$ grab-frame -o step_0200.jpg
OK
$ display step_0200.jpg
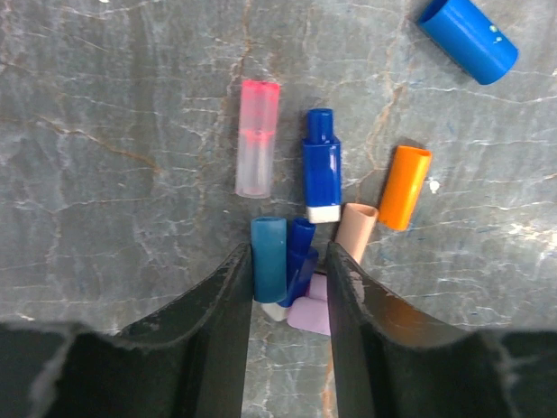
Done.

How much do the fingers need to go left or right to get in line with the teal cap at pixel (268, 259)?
Left 7 mm
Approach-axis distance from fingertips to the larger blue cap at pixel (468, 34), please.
Roughly 34 mm
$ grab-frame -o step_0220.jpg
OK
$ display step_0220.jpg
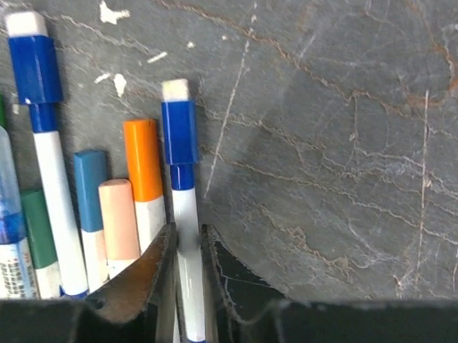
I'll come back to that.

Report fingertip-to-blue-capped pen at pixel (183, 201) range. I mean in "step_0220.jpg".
Roughly 13 mm
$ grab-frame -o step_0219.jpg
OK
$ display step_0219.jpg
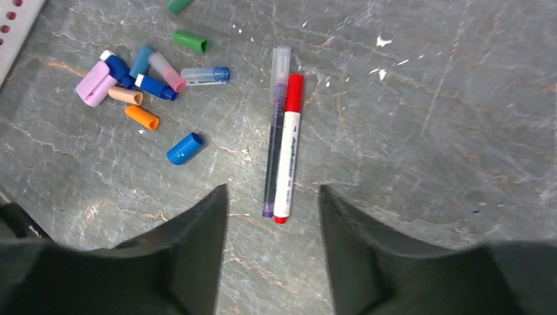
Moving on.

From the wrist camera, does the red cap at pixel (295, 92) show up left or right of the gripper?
Right
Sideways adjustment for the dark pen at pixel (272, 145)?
Left 2 mm
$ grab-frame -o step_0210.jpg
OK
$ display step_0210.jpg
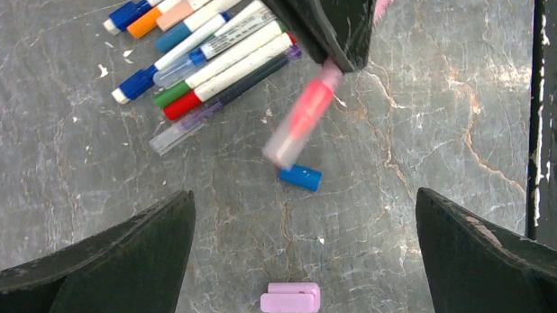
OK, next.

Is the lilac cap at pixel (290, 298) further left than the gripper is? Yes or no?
Yes
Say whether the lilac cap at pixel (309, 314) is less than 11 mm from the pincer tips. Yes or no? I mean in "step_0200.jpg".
No
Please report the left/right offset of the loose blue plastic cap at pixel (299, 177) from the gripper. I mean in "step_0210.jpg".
Left 4 mm
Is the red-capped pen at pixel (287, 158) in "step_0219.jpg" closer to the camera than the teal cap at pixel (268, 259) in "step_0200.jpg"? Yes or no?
No
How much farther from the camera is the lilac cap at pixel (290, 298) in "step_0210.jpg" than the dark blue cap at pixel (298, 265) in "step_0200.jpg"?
145 mm
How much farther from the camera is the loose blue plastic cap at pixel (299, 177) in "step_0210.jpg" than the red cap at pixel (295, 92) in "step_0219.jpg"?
71 mm
